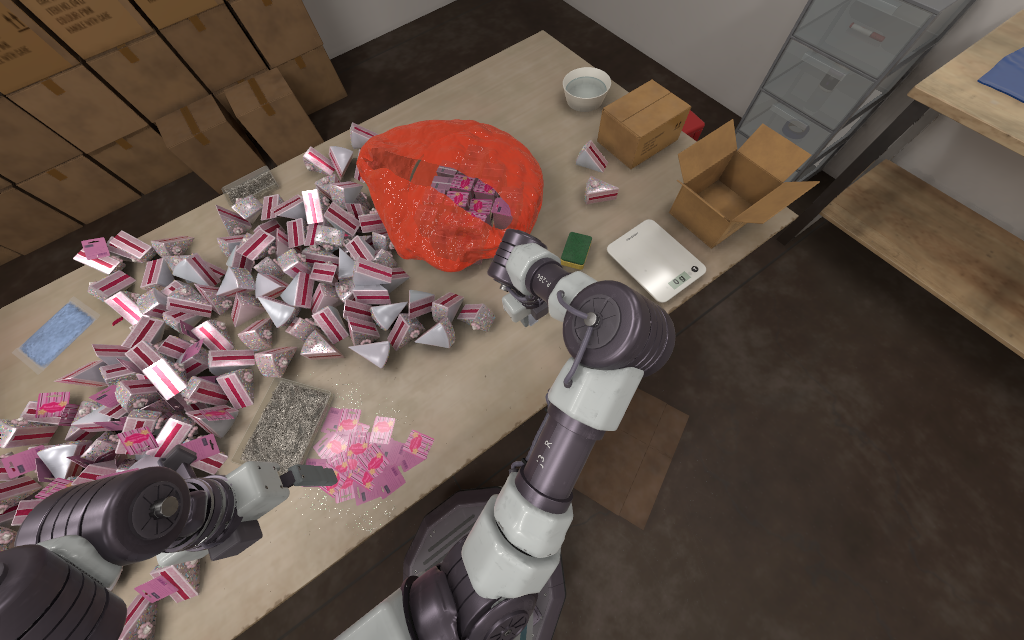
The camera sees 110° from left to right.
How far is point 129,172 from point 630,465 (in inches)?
126.16

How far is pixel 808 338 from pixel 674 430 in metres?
0.769

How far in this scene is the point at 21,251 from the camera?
2.132m

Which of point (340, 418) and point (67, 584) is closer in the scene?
point (67, 584)

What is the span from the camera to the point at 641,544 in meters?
1.366

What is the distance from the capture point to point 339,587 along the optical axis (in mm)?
1378

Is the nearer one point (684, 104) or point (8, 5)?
point (684, 104)

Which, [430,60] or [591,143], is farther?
[430,60]

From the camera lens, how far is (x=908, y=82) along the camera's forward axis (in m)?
1.543

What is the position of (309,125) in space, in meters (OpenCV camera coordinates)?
(-1.245, -1.196, 2.227)

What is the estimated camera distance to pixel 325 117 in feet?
8.098

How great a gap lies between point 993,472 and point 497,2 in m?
3.960

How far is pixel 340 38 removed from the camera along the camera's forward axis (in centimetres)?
267.1

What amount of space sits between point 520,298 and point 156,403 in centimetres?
92.8

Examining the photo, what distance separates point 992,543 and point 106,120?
434.5cm

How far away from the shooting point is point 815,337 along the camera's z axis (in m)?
1.633

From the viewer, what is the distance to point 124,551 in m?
0.264

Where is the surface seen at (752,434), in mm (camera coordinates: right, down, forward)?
(990, 471, 1491)

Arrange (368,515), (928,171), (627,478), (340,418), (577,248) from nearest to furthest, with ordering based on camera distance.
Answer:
(368,515) → (340,418) → (577,248) → (627,478) → (928,171)

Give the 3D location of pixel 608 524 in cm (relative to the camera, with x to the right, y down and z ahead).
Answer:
(37.3, 79.0, 139.9)

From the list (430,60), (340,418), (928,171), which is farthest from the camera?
(430,60)

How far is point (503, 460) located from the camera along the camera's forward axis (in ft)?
4.979

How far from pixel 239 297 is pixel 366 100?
7.044ft
